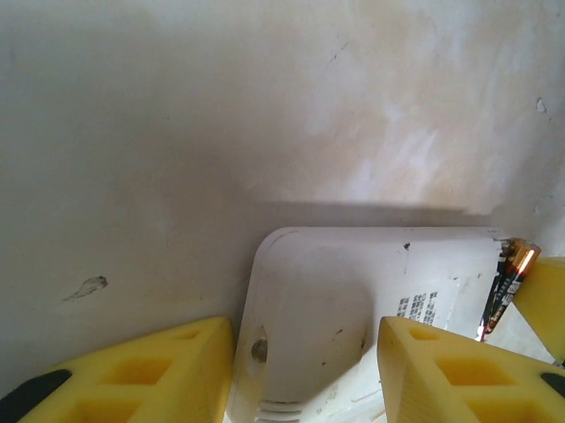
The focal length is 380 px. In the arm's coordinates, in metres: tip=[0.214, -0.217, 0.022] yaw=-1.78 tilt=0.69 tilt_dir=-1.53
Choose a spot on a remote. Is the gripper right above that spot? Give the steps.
Remote: at (327, 280)
Spot straight below the gripper: (304, 333)
Gap right in the image ≈ 0.000 m
Gap up in the image ≈ 0.017 m
Image right, in the arm's axes = (cos(yaw), sin(yaw)) = (cos(-1.78), sin(-1.78)) = (-0.208, -0.978)
Image up, in the arm's axes = (-sin(yaw), cos(yaw)) = (0.978, -0.208)
Move = gap right * image right + gap up * image up = 0.000 * (-0.208, -0.978) + 0.017 * (0.978, -0.208) = (0.017, -0.004) m
Goal = tip + move = (0.214, -0.217) + (0.017, -0.004) = (0.231, -0.221) m
Distance to move = sqrt(0.017^2 + (-0.004)^2) = 0.017 m
Lined up (within 0.02 m)? 0.017 < 0.02, so yes
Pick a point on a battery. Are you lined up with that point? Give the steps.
Battery: at (507, 284)
Spot straight below the gripper: (304, 333)
Gap right in the image ≈ 0.091 m
Gap up in the image ≈ -0.013 m (measured in the arm's xy plane; from this camera angle, the point appears above the landing spot)
Image right, in the arm's axes = (cos(yaw), sin(yaw)) = (cos(-1.78), sin(-1.78)) = (-0.208, -0.978)
Image up, in the arm's axes = (-sin(yaw), cos(yaw)) = (0.978, -0.208)
Move = gap right * image right + gap up * image up = 0.091 * (-0.208, -0.978) + (-0.013) * (0.978, -0.208) = (-0.032, -0.086) m
Goal = tip + move = (0.214, -0.217) + (-0.032, -0.086) = (0.182, -0.303) m
Distance to move = sqrt((-0.032)^2 + (-0.086)^2) = 0.092 m
Lined up (within 0.02 m)? 0.092 >= 0.02, so no
